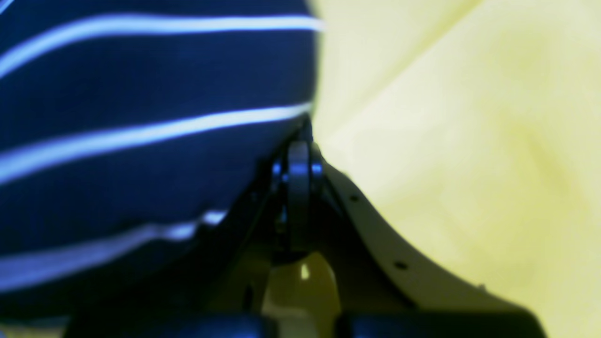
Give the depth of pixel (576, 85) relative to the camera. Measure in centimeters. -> 13.0 centimetres
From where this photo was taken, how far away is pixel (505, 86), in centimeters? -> 13.2 centimetres
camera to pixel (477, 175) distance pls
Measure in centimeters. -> 13.6 centimetres
